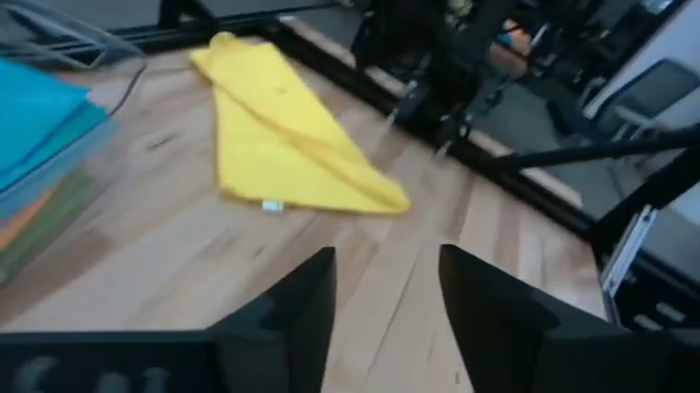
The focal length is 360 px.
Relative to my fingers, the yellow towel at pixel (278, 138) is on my left.
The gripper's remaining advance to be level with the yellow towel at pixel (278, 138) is 363 millimeters.
